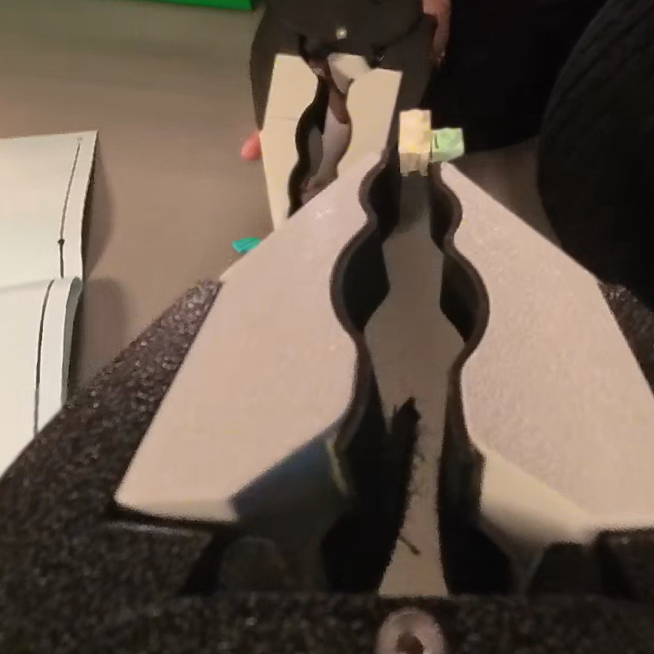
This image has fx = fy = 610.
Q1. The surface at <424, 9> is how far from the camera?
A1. 30.1 cm

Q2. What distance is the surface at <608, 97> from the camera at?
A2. 23.9 cm

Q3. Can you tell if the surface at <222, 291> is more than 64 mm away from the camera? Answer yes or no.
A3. yes

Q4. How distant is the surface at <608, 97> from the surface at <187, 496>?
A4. 24.7 cm

